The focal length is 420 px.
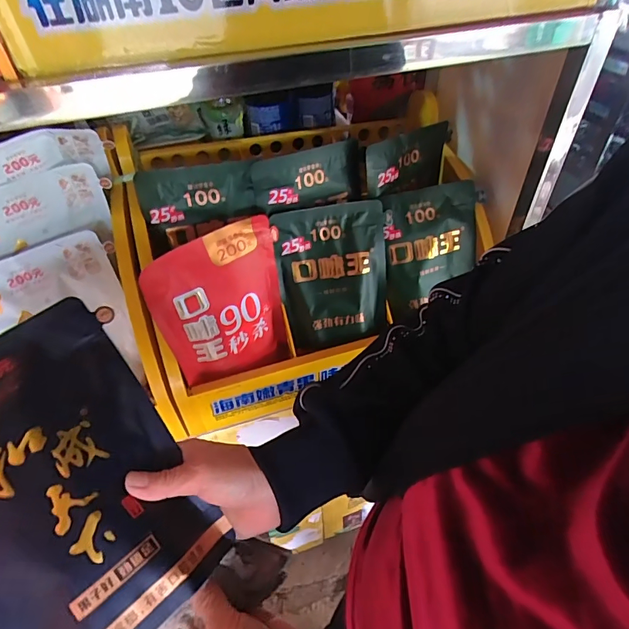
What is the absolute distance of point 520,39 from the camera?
1.349 feet

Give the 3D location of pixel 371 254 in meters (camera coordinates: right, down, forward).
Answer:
(0.080, -0.085, 0.593)

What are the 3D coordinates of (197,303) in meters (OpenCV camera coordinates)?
(-0.137, -0.013, 0.490)

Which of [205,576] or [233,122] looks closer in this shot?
[205,576]

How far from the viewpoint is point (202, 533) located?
312mm

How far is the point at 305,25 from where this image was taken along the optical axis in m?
0.329

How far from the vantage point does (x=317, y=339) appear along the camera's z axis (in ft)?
2.023

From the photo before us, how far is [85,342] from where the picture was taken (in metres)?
0.323

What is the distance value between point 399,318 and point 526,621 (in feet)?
1.631

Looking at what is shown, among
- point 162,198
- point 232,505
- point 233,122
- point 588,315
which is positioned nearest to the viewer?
point 588,315

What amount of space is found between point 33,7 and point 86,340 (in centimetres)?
23.1

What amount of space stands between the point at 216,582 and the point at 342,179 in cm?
49.1

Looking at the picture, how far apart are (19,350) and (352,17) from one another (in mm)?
371

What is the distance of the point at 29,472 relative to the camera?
10.90 inches

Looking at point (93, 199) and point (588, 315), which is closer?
point (588, 315)

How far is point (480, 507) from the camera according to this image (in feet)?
0.661

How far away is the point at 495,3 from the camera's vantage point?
381 mm

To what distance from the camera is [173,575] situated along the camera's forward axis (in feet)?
0.923

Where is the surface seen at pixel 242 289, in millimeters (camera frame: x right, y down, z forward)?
(-91, -32, 529)

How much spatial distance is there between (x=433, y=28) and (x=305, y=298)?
33.8cm

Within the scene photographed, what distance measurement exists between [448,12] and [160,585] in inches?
19.99

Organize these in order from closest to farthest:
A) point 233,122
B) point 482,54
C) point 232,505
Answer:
point 232,505, point 482,54, point 233,122
